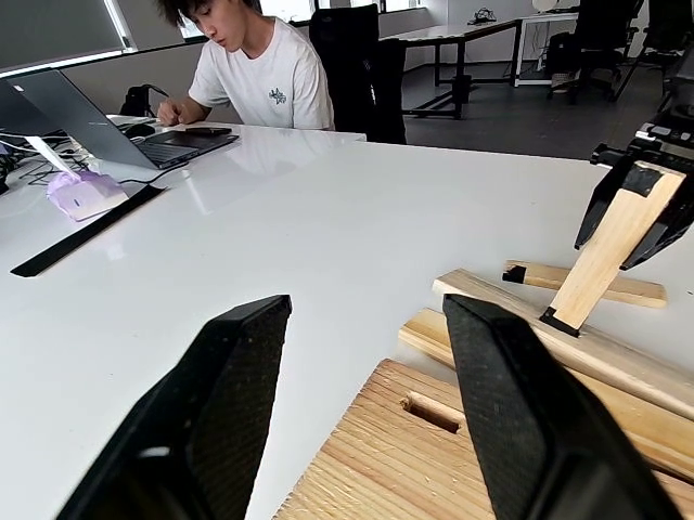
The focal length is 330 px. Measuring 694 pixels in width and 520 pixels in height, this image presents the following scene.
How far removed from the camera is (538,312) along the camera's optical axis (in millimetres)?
276

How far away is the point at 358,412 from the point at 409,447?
0.037 metres

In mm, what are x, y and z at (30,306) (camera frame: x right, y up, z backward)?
(-396, -31, -397)

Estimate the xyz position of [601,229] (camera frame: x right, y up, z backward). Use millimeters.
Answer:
(160, 34, -215)

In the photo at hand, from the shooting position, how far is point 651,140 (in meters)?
0.200

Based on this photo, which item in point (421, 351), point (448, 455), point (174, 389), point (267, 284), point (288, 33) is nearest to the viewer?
point (174, 389)

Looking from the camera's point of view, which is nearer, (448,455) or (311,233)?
(448,455)

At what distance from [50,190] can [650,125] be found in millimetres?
781

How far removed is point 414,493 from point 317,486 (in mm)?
52

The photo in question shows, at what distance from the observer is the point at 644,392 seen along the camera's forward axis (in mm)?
217

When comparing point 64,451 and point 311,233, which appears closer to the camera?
point 64,451

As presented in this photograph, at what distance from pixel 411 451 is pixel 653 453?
0.136 m

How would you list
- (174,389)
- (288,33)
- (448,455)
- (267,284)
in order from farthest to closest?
1. (288,33)
2. (267,284)
3. (448,455)
4. (174,389)

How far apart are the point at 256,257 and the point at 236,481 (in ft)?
1.246

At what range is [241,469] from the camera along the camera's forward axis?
6.6cm

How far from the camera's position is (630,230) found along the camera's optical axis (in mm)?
205

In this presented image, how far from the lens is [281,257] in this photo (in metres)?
0.415

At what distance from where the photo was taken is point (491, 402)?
68mm

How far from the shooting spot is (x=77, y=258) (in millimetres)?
470

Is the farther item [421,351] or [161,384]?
[421,351]

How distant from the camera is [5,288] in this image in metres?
0.433

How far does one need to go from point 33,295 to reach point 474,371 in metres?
0.552

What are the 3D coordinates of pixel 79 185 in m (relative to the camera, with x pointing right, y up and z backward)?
(-0.471, 0.162, -0.559)
